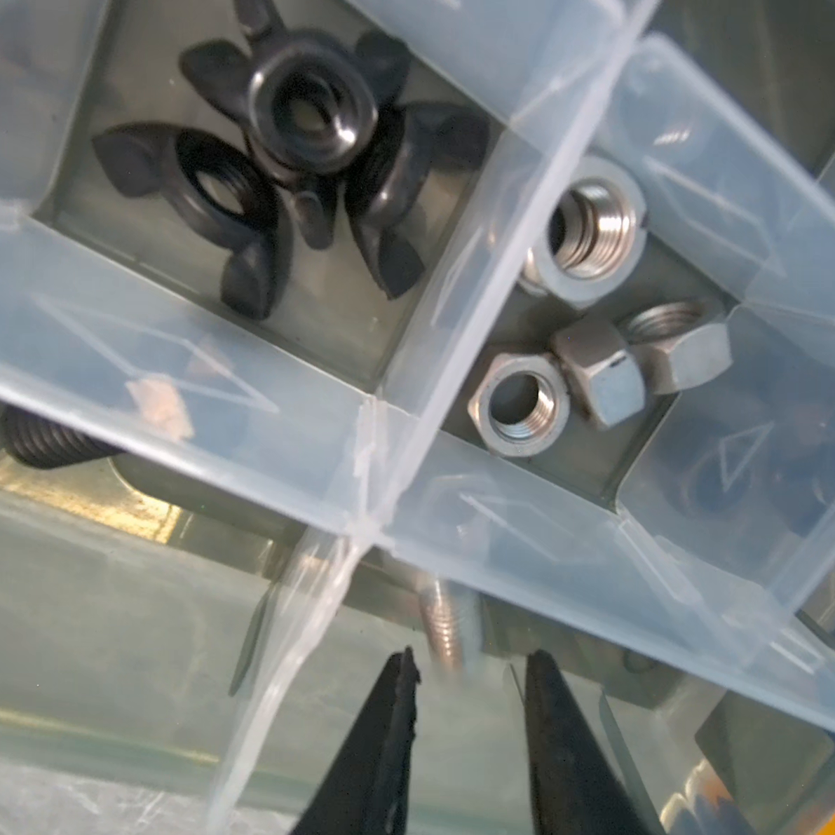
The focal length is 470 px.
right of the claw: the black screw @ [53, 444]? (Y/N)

N

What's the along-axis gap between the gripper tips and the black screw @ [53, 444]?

~0.018 m

